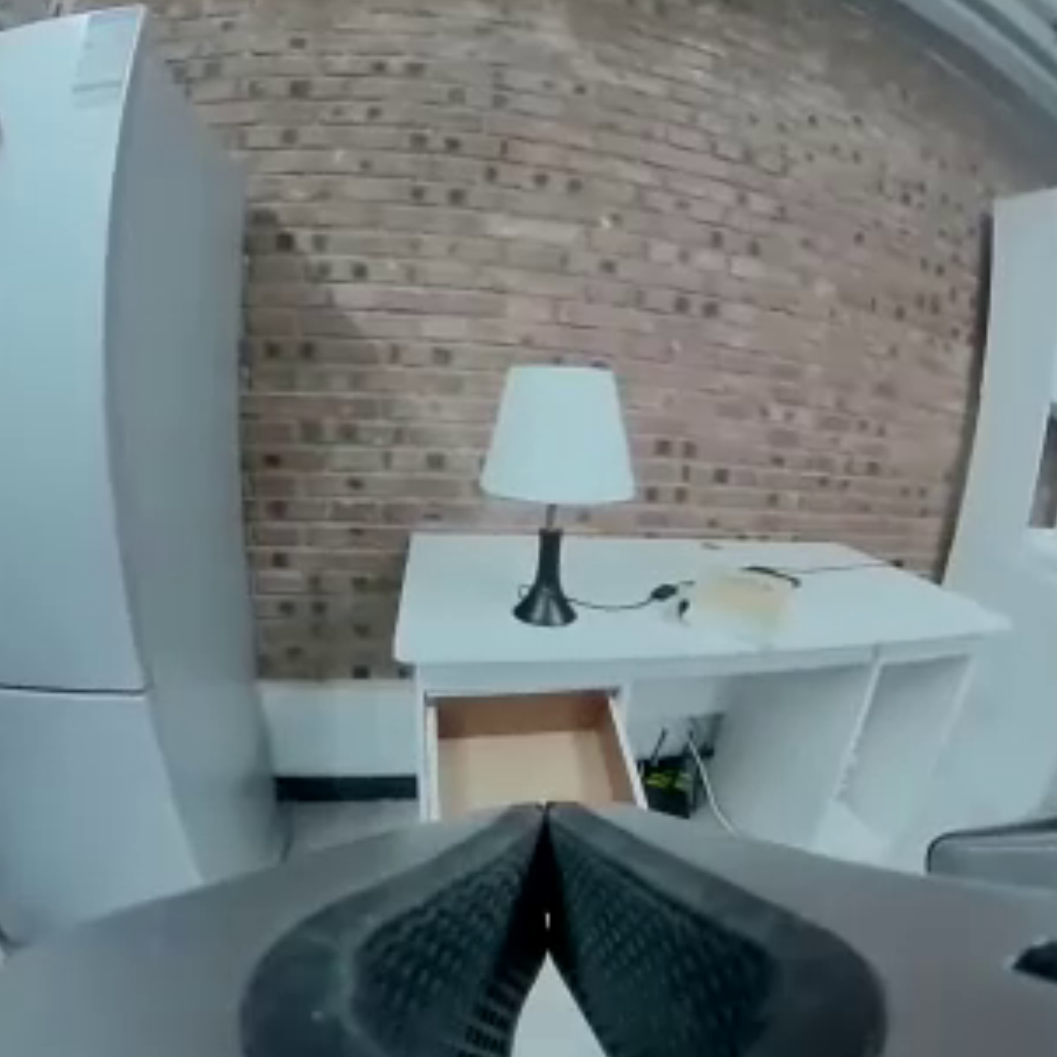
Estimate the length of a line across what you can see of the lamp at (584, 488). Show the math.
True span ~ 15.6 cm
Edge pixels: (515, 500), (633, 480)
Span in the image = sqrt((633 - 515)**2 + (500 - 480)**2) = 120 px
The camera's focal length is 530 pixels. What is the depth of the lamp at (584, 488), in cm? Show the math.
Depth = focal length * true span / span in the image = 530 * 15.6 / 120 = 68.9 cm
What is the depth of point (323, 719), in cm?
125.7
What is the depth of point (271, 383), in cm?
104.6
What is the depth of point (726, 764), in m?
1.350
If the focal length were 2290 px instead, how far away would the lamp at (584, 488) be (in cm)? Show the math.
Depth = focal length * true span / span in the image = 2290 * 15.6 / 120 = 297.7 cm
